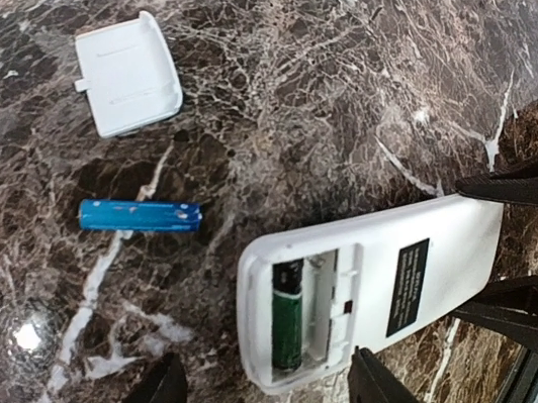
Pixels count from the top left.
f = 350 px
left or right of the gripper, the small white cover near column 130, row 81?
left
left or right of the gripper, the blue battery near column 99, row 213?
left
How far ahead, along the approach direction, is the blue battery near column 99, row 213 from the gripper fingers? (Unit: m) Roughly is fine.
0.03 metres
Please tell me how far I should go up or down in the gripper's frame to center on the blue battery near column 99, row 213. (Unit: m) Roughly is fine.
up 0.03 metres
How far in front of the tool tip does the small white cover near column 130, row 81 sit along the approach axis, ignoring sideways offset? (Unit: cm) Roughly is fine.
7 centimetres
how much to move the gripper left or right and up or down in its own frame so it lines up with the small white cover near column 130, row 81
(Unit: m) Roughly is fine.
left 0.05 metres; up 0.07 metres
